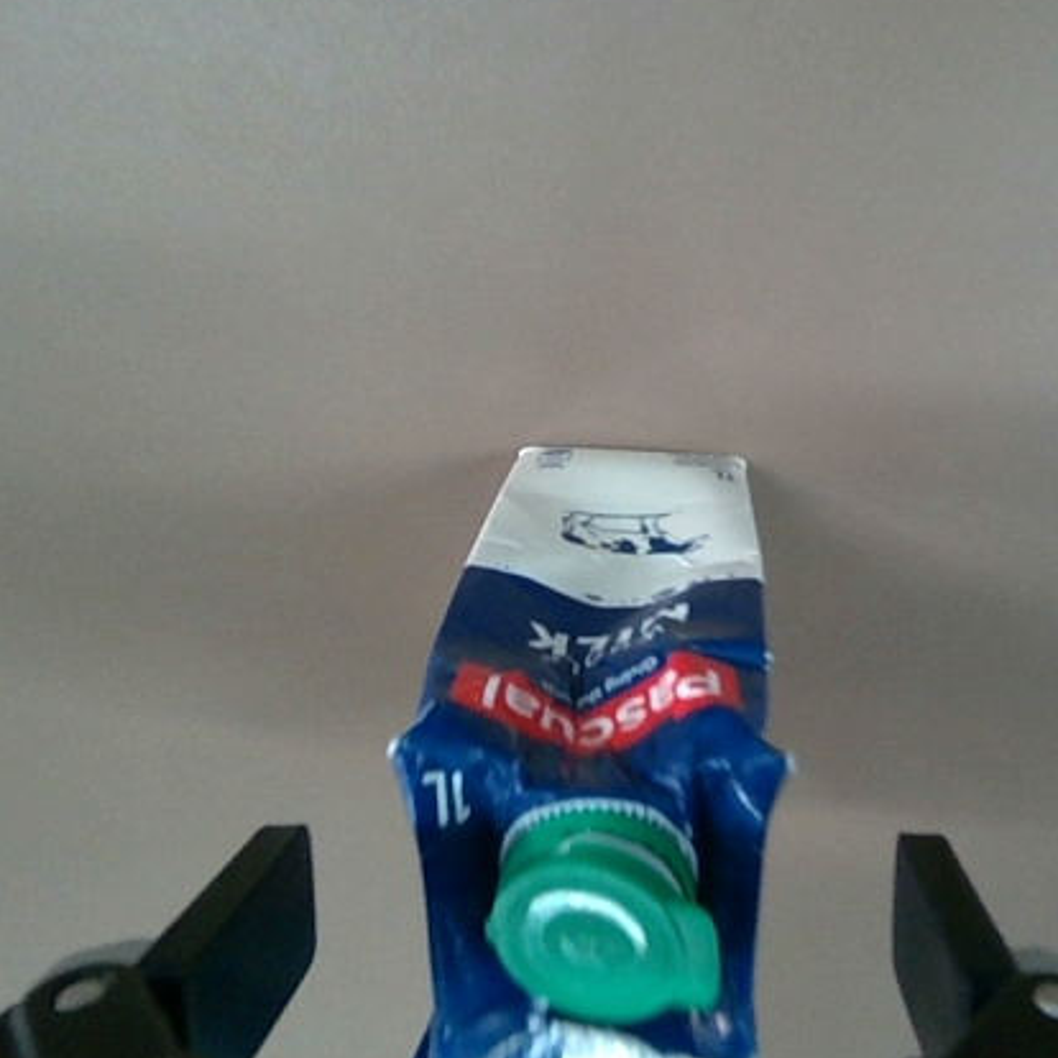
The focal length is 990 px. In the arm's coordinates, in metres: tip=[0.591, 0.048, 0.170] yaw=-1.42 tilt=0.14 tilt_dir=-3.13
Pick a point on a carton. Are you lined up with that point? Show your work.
Carton: at (596, 645)
Spot straight below the gripper: (613, 857)
Offset right in the image ≈ -0.006 m
Offset up in the image ≈ 0.023 m
Image right, in the arm's axes = (cos(yaw), sin(yaw)) = (cos(-1.42), sin(-1.42)) = (0.150, -0.989)
Image up, in the arm's axes = (-sin(yaw), cos(yaw)) = (0.989, 0.150)
Move = offset right · image right + offset up · image up = -0.006 · (0.150, -0.989) + 0.023 · (0.989, 0.150) = (0.022, 0.009) m
Goal = tip + move = (0.591, 0.048) + (0.022, 0.009) = (0.613, 0.057) m
Length of the move = √(0.022² + 0.009²) = 0.024 m
Lined up (within 0.02 m)? 0.024 ≥ 0.02, so no
